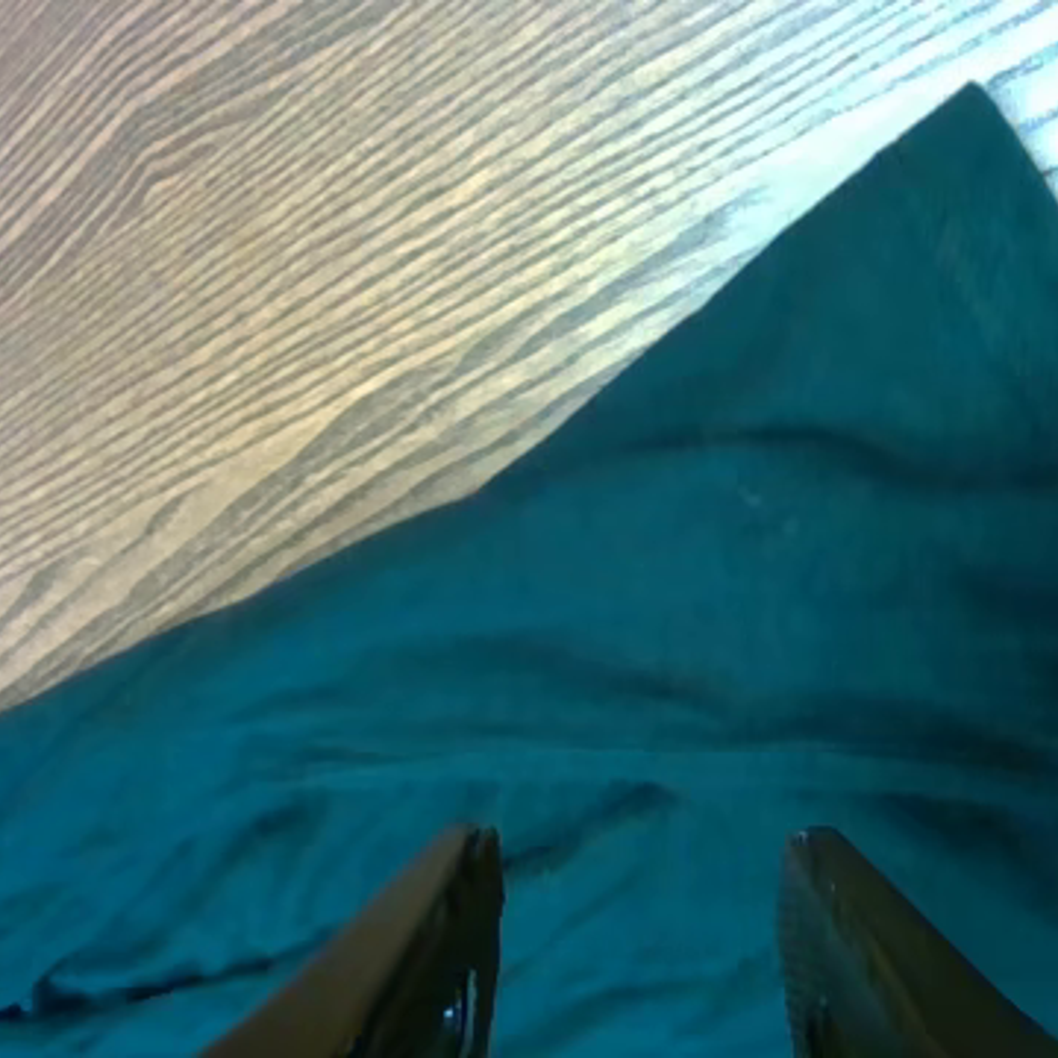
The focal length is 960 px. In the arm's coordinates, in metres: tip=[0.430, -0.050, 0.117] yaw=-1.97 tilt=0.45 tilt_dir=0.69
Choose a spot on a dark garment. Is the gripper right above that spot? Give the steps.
Dark garment: pixel (815, 601)
Going straight down, the gripper lands at: (862, 575)
Gap right in the image ≈ -0.010 m
Gap up in the image ≈ -0.007 m
Image right, in the arm's axes = (cos(yaw), sin(yaw)) = (cos(-1.97), sin(-1.97)) = (-0.389, -0.921)
Image up, in the arm's axes = (-sin(yaw), cos(yaw)) = (0.921, -0.389)
Move = gap right · image right + gap up · image up = -0.010 · (-0.389, -0.921) + (-0.007) · (0.921, -0.389) = (-0.003, 0.012) m
Goal = tip + move = (0.430, -0.050) + (-0.003, 0.012) = (0.427, -0.038) m
Length of the move = √((-0.003)² + 0.012²) = 0.012 m
Lined up (within 0.02 m)? 0.012 < 0.02, so yes
